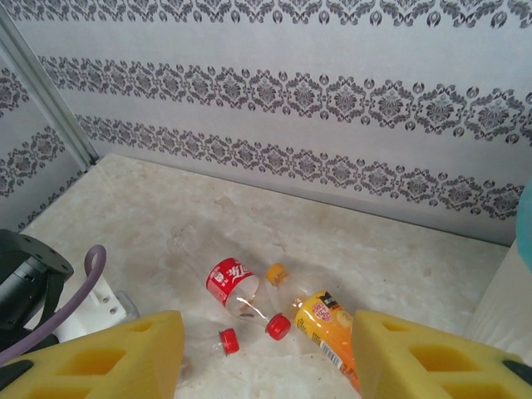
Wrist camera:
**Question:** Keeping the gripper fixed, does the red-labelled bottle located at 232,282 need to slide rightward to come in line with it? Return a boolean.
**Answer:** True

**Question:** Relative to the loose orange cap located at 276,273, how far left/right, up/down and forward/back is the red-labelled bottle located at 232,282, using the camera's directions?
**Answer:** Left by 6.0 cm, then down by 0.8 cm, then back by 2.1 cm.

